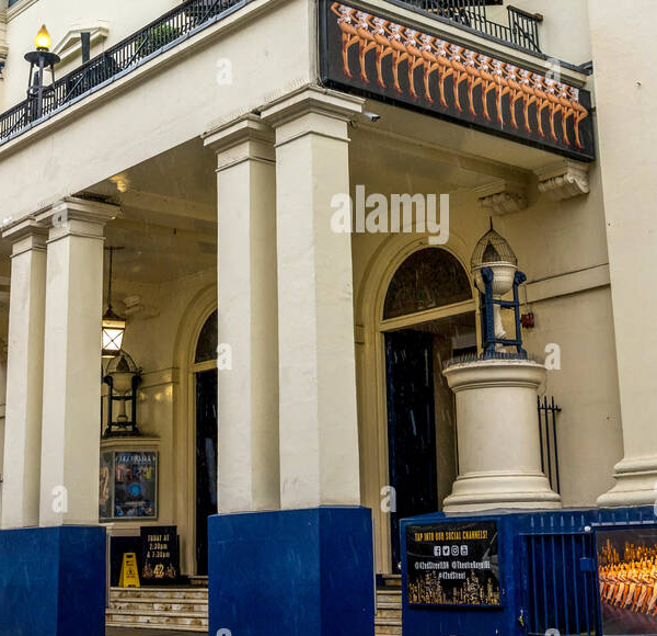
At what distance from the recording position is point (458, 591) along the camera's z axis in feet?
42.7

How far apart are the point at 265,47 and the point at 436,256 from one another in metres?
5.93

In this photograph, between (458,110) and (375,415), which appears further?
(375,415)

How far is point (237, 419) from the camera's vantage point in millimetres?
11990

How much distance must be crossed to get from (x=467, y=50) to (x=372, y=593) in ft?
19.6

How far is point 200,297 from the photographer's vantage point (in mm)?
22006

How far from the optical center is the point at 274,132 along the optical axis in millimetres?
12207

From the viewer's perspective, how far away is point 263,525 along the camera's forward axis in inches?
449

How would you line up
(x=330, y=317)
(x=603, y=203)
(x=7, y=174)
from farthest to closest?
1. (x=7, y=174)
2. (x=603, y=203)
3. (x=330, y=317)

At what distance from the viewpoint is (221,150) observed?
12707 mm

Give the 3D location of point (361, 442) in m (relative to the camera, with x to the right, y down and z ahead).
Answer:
(0.52, 1.90, 17.96)

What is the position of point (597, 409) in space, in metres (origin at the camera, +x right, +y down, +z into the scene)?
(3.25, 1.10, 13.94)

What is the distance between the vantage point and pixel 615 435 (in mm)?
13663

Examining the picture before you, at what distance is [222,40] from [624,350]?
18.9ft

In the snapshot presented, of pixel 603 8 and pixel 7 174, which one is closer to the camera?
pixel 603 8

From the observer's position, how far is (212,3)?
13.7 m

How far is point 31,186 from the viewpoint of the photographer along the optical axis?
1625 cm

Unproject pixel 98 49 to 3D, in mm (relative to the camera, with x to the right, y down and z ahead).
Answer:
(-4568, -5328, 23141)

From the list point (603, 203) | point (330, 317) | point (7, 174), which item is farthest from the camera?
point (7, 174)

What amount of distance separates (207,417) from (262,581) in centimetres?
1128

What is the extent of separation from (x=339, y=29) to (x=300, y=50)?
1.50ft

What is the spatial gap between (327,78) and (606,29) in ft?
14.6

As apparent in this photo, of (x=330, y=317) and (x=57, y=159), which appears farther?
(x=57, y=159)
